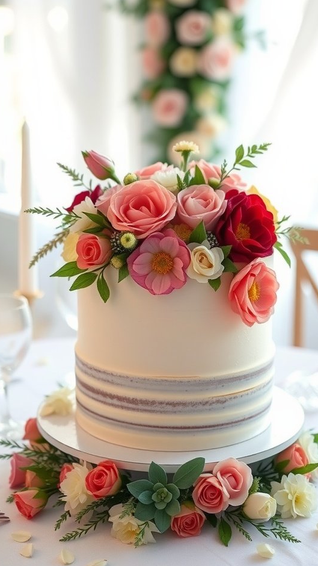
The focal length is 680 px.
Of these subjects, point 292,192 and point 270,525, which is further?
point 292,192

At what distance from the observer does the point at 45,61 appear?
3584mm

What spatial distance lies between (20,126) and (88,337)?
3.01m

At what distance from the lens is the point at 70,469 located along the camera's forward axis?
92cm

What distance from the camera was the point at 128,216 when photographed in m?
0.86

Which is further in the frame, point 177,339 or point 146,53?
point 146,53

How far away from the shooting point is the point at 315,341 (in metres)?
2.73

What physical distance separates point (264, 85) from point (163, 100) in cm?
48

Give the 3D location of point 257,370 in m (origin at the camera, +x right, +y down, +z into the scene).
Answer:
(0.14, 0.12, 0.94)

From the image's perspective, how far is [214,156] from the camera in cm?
286

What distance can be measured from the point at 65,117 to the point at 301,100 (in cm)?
150

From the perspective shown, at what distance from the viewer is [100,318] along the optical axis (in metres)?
0.92

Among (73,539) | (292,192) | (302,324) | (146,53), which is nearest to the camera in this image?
(73,539)

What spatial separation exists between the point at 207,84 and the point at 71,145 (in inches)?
39.9

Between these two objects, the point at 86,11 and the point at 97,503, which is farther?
the point at 86,11

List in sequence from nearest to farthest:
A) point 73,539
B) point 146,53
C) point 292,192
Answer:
point 73,539, point 292,192, point 146,53

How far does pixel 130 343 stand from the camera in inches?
35.2

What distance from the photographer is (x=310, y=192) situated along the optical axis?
2521mm

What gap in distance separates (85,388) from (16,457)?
139 millimetres

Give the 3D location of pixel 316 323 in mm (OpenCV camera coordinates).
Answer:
(634, 163, 2735)

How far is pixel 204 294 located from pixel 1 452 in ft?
1.54

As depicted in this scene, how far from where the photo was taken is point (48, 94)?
3630 mm

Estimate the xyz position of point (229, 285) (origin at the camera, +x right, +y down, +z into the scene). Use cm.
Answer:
(9, 0, 88)
